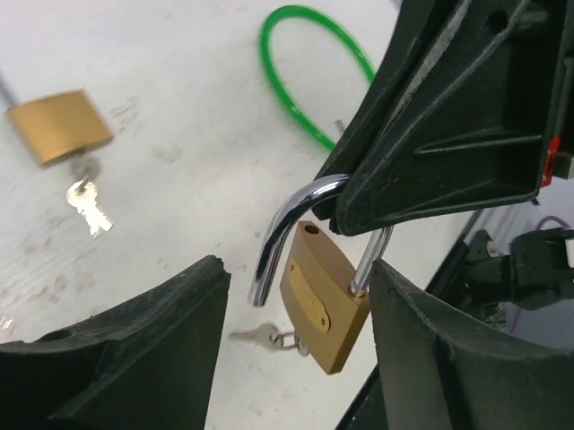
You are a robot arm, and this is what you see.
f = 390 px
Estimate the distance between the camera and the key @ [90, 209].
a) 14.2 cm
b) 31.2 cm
b)

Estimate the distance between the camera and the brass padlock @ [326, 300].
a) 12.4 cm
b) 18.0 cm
b)

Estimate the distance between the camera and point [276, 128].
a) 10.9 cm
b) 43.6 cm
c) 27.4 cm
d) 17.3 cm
b)

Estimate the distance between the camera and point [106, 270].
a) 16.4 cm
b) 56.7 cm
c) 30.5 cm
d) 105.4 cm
c)

